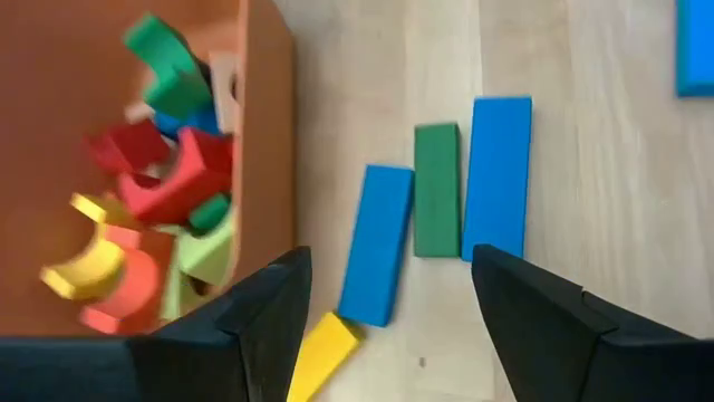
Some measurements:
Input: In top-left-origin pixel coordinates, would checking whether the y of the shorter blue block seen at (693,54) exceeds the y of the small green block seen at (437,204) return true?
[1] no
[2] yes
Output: 1
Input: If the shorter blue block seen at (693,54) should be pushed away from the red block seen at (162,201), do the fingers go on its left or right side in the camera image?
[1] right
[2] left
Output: 2
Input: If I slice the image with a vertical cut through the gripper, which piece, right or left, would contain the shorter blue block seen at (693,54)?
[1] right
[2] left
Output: 1
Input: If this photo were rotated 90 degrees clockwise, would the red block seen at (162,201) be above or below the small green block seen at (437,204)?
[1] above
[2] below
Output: 1
